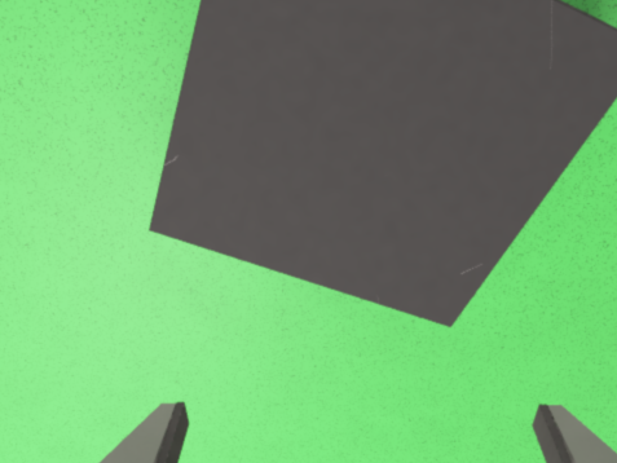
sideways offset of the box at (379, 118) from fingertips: Right 1.6 cm
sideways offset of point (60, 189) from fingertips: Left 20.7 cm
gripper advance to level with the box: 17.7 cm
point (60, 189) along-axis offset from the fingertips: 25.1 cm
